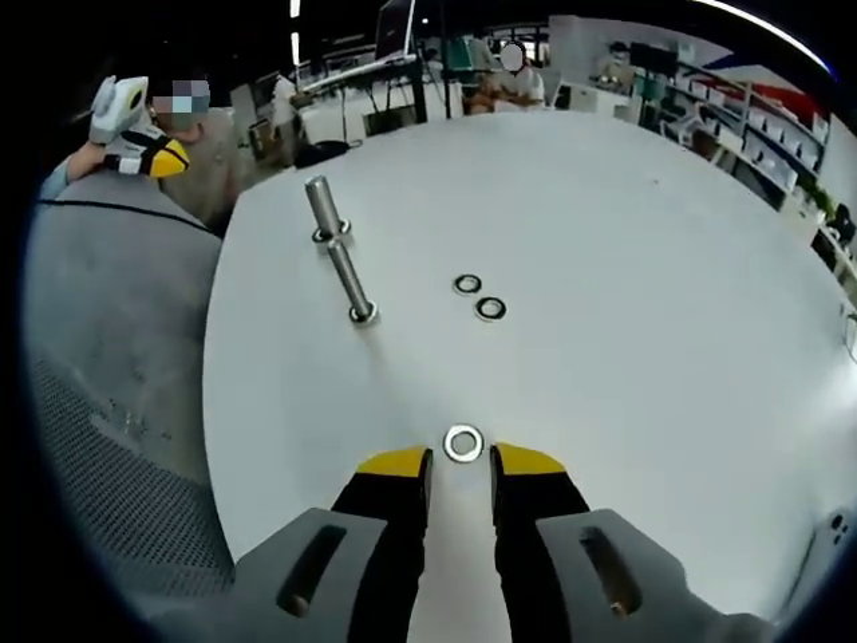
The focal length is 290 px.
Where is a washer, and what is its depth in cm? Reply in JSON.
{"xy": [462, 429], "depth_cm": 13.0}
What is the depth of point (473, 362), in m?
0.15
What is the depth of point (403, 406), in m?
0.14
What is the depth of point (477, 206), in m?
0.26
